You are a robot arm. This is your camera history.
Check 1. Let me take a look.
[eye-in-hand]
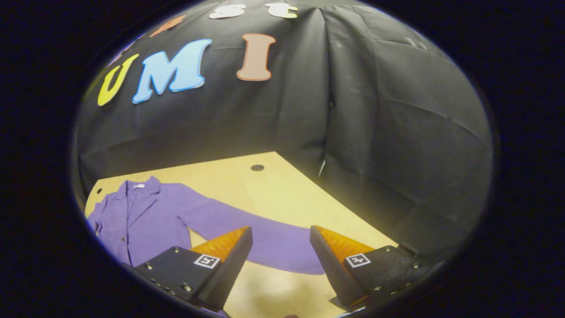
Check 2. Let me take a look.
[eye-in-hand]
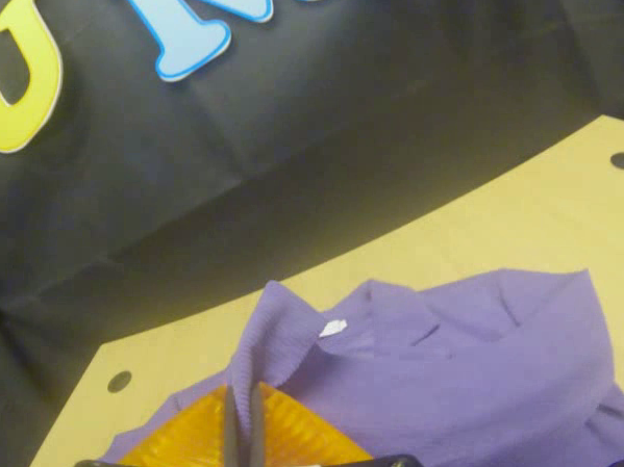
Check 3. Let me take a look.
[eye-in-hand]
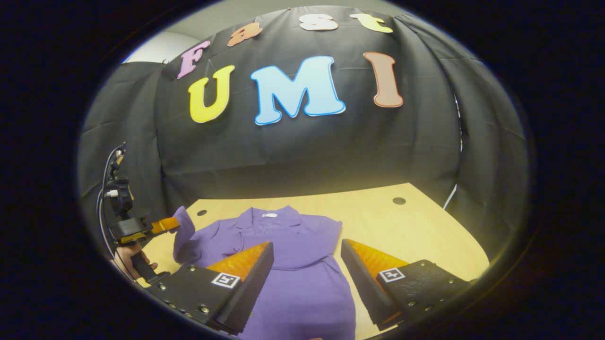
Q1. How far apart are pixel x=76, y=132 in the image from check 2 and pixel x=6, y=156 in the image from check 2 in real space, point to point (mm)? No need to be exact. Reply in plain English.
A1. Taking depth into account, pixel x=76, y=132 in the image from check 2 and pixel x=6, y=156 in the image from check 2 are 189 millimeters apart.

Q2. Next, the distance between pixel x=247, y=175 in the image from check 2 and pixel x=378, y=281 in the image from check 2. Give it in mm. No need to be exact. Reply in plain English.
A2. Measured point to point, pixel x=247, y=175 in the image from check 2 and pixel x=378, y=281 in the image from check 2 are 225 millimeters apart.

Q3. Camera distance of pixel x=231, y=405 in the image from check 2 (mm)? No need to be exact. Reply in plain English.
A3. Pixel x=231, y=405 in the image from check 2 is at a depth of 107 millimeters.

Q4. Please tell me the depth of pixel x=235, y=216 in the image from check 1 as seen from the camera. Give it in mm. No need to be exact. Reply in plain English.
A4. The distance from the camera to pixel x=235, y=216 in the image from check 1 is 300 millimeters.

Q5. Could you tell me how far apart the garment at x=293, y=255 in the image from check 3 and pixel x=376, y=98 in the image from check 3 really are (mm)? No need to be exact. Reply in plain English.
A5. The garment at x=293, y=255 in the image from check 3 and pixel x=376, y=98 in the image from check 3 sit about 651 millimeters from each other.

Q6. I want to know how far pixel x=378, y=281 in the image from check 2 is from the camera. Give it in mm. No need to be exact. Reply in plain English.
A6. Pixel x=378, y=281 in the image from check 2 lies at roughly 372 millimeters from the camera.

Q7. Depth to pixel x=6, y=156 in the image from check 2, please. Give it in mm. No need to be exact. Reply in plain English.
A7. The z-distance from the camera to pixel x=6, y=156 in the image from check 2 is 391 millimeters.

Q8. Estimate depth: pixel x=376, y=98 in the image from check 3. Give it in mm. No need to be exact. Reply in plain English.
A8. Looking through the camera, pixel x=376, y=98 in the image from check 3 is about 471 millimeters away.

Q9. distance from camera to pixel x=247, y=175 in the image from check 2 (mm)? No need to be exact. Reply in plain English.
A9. In camera coordinates, pixel x=247, y=175 in the image from check 2 has a depth of 426 millimeters.

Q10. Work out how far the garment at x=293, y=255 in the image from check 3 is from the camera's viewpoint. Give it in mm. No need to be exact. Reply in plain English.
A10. The depth of the garment at x=293, y=255 in the image from check 3 is 309 millimeters.

